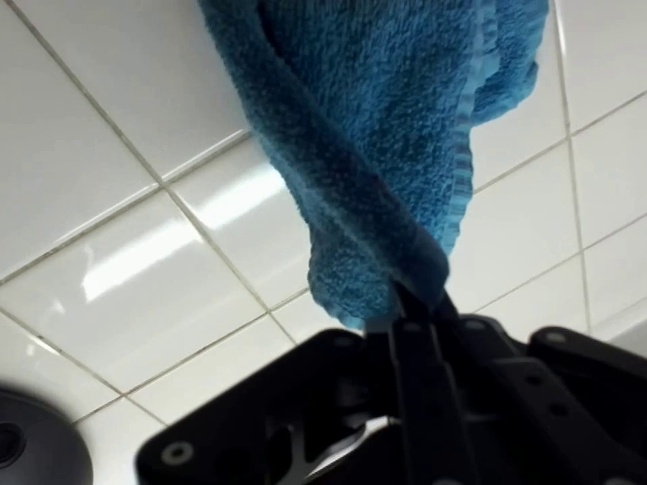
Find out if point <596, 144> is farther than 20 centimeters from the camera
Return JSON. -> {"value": true}
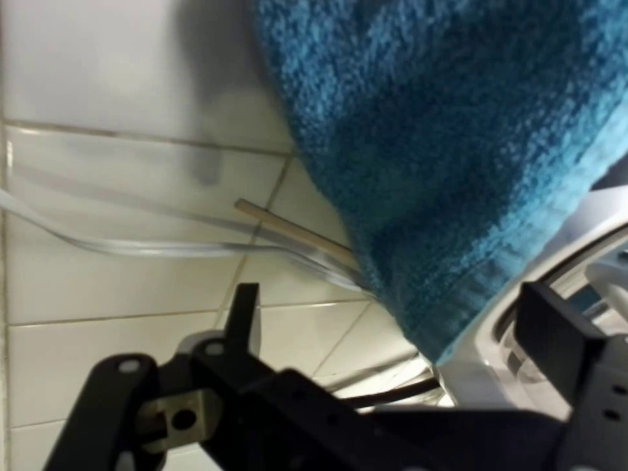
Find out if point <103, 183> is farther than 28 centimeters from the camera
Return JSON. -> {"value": false}
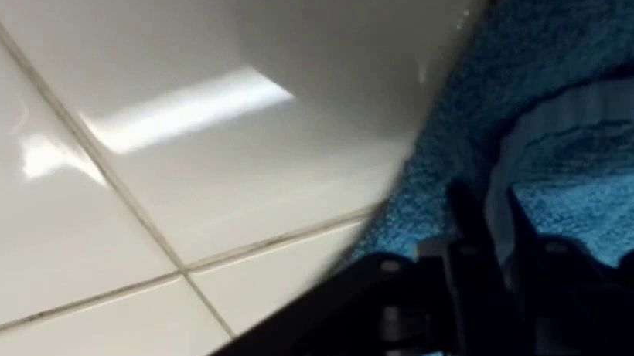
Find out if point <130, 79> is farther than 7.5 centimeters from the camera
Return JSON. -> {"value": true}
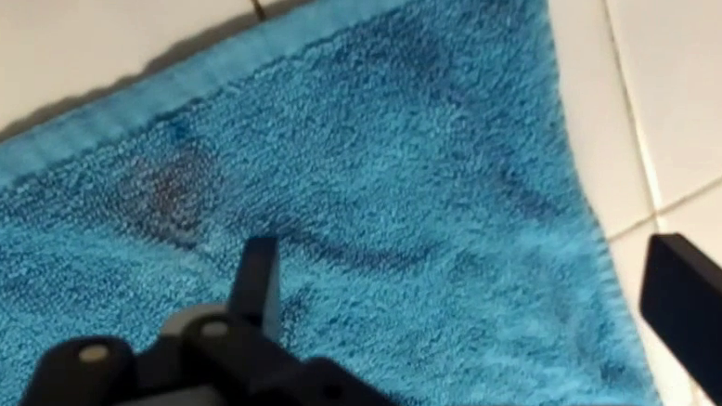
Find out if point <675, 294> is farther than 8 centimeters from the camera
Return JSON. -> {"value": true}
